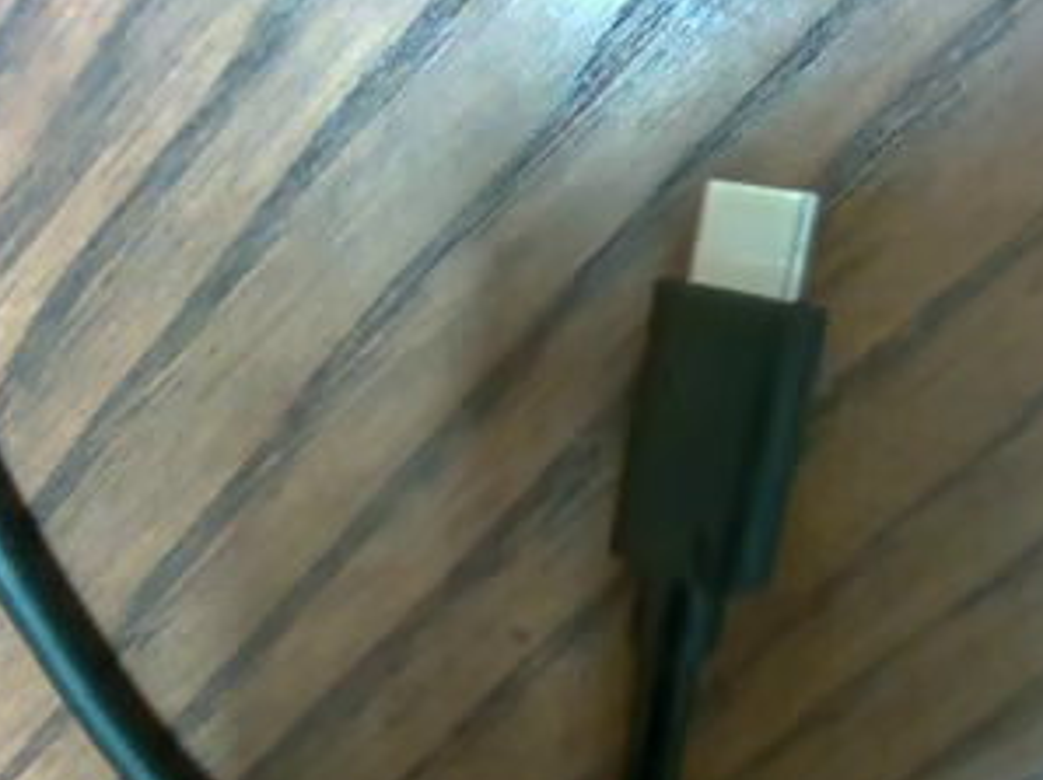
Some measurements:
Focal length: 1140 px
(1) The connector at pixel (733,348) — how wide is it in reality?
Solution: 12 millimeters
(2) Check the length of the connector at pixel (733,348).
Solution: 28 millimeters
